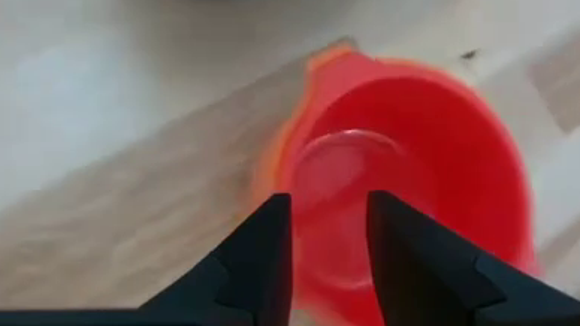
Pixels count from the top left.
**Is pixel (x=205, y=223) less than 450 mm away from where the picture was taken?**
Yes

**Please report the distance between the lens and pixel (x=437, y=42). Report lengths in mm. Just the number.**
226

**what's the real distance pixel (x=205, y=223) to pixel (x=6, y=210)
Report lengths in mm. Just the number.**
67

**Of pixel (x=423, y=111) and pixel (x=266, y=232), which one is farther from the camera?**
pixel (x=423, y=111)

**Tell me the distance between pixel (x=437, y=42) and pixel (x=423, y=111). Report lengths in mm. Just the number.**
72

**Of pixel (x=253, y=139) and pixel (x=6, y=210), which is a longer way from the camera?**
pixel (x=253, y=139)

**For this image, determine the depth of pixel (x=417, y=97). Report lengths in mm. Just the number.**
164

